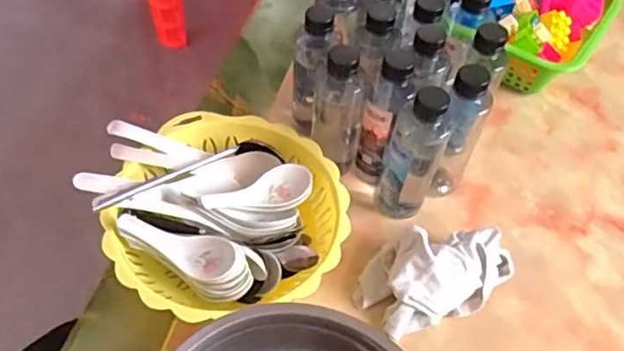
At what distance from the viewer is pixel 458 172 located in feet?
2.332

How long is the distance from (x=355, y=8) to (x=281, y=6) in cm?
26.7

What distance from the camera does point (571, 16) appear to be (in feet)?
2.636

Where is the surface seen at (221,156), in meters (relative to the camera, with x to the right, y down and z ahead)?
(-0.103, -0.022, 0.641)

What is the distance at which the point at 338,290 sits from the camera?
2.011 feet

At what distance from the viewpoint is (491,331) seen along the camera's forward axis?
59.1 cm

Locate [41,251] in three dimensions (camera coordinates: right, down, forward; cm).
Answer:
(-56.8, 15.9, 116.9)

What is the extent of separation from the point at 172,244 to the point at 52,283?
2.278 ft

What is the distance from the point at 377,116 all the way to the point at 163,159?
0.237 meters

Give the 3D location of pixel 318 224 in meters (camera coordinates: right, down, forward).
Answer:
(0.006, 0.053, 0.626)

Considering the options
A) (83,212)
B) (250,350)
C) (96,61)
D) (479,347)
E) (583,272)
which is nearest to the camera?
(250,350)

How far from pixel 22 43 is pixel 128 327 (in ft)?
4.410

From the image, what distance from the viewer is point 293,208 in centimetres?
61.5

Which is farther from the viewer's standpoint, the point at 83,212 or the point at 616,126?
the point at 83,212

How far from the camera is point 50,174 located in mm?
1266

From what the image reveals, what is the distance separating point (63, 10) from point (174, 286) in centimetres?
136.9

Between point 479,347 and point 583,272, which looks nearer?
point 479,347

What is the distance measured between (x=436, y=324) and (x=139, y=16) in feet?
4.453

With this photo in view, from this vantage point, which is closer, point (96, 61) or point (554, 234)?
point (554, 234)

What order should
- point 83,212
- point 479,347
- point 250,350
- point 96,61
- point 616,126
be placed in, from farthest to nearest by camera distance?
point 96,61, point 83,212, point 616,126, point 479,347, point 250,350

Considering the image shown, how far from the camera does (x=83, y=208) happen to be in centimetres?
122.6

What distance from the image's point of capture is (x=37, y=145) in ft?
4.291

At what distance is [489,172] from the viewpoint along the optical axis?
2.360 feet
